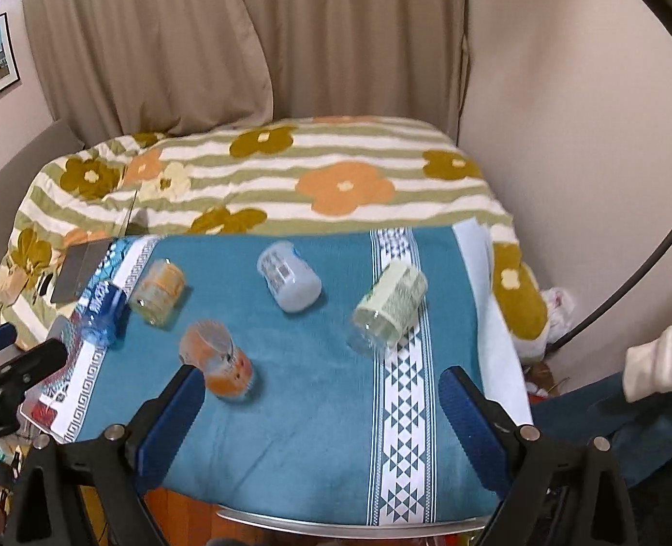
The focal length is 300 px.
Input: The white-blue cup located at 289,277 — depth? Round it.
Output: roughly 35cm
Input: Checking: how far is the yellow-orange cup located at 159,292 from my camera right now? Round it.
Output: roughly 35cm
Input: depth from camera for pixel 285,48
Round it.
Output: roughly 109cm
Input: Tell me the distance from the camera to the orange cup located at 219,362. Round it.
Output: roughly 26cm
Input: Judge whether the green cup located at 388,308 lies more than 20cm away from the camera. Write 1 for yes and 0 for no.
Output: 1
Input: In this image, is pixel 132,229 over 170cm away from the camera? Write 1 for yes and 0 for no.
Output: 0
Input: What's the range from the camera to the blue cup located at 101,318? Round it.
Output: roughly 32cm
